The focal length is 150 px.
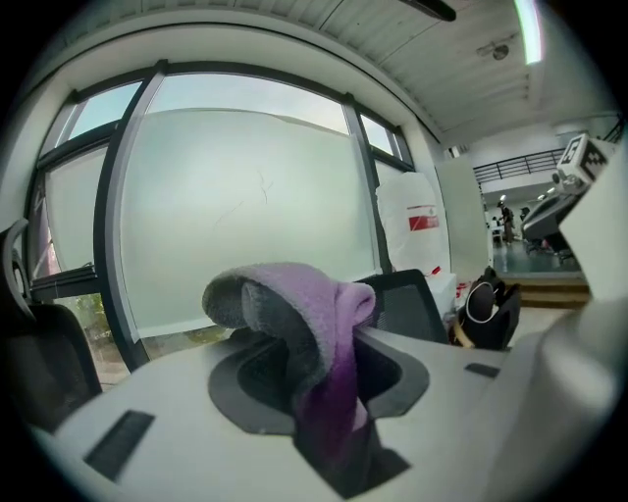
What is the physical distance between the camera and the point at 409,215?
1.835 ft

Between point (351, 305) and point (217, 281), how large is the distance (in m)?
0.093

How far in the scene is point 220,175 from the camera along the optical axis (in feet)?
2.135

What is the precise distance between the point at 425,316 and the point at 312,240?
70.9cm

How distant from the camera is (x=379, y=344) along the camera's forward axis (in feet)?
0.235

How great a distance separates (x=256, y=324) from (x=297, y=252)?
779 millimetres

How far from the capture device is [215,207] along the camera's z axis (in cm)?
64.1

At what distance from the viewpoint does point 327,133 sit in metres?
1.036

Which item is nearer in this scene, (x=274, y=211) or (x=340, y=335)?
(x=340, y=335)

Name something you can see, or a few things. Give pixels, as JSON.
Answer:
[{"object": "window", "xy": [244, 196]}, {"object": "purple cloth", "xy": [309, 334]}]

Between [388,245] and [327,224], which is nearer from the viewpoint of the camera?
[388,245]

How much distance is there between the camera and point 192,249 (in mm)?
582

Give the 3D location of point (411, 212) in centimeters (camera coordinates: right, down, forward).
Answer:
(40.1, -16.1, 55.3)

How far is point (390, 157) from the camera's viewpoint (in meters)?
1.360

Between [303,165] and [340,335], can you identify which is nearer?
[340,335]

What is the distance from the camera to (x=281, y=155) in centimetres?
82.9

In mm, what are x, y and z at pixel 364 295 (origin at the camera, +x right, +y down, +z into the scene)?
(38, 36, 112)

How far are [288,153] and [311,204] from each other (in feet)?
1.237
